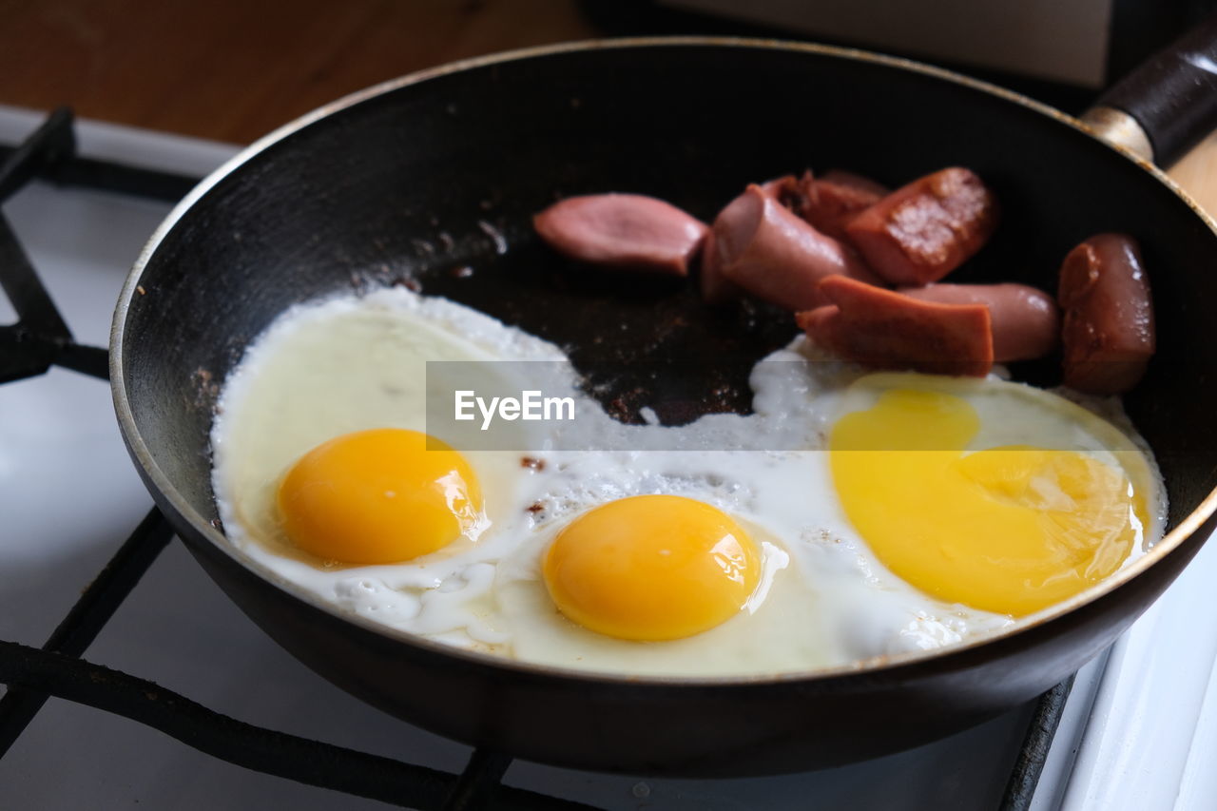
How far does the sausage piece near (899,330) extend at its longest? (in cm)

Roughly 4.4 centimeters

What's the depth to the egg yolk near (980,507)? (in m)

Roughly 0.352 meters

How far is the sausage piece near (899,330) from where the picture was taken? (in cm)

Roughly 38.8 centimeters

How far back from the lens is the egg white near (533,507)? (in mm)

Roughly 359 millimeters

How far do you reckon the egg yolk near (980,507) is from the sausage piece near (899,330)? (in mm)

Roughly 53 millimeters

